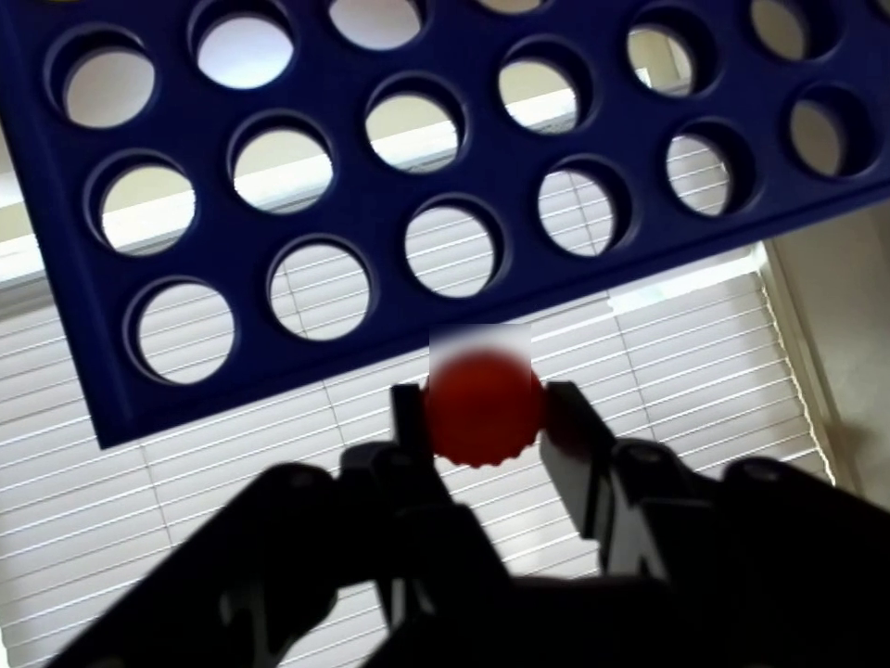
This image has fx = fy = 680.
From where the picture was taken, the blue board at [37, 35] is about 6.3 inches away.
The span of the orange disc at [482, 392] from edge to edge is 1.1 inches.
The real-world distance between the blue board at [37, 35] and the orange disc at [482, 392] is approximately 5.3 inches.
